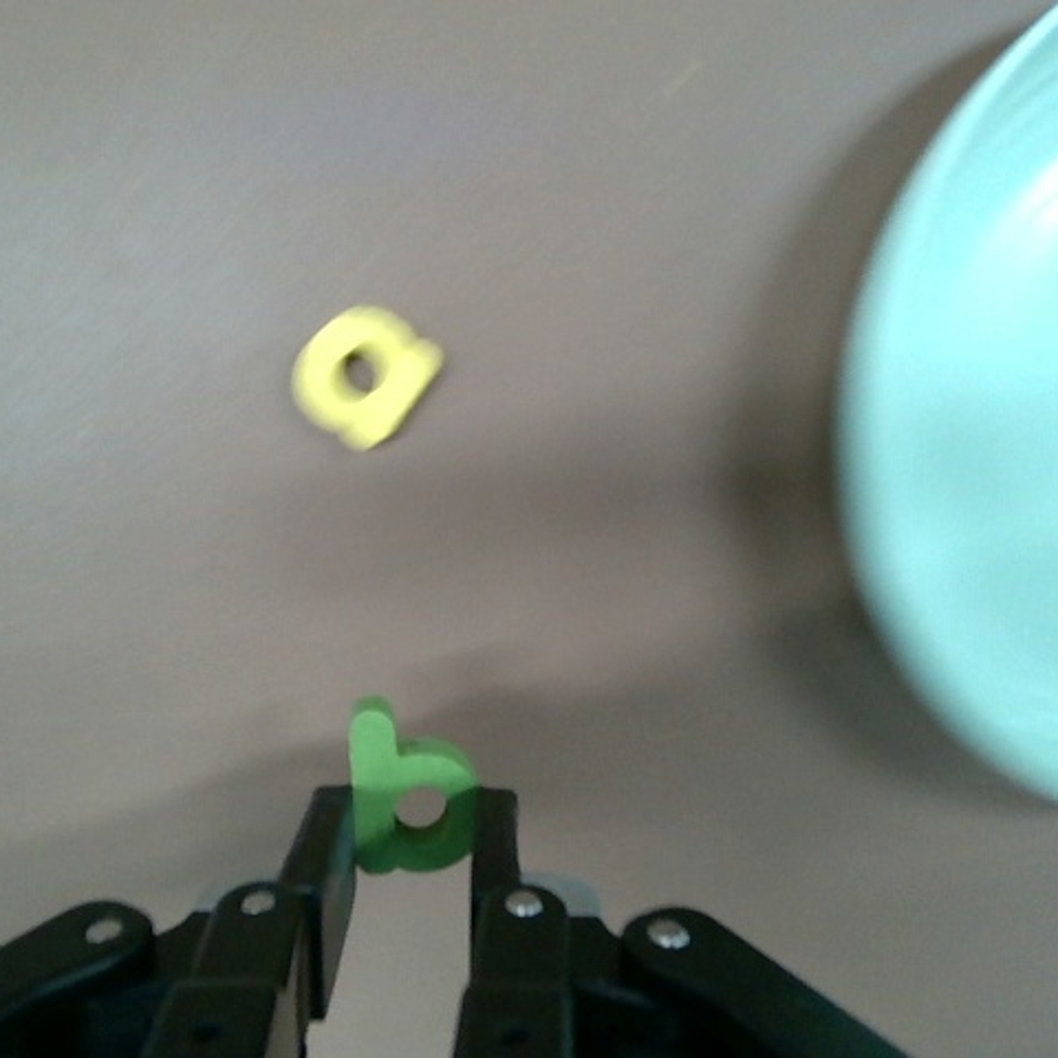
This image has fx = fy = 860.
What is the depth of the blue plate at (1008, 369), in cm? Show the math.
True size ≈ 15.4 cm
Edges: (1006, 54), (1006, 768)
Size in the image = 768 - 54 = 714 px
Depth = focal length × true size / size in the image = 860 × 15.4 / 714 = 18.5 cm
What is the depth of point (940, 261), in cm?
18.8
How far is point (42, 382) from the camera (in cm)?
18.9
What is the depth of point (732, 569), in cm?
20.8
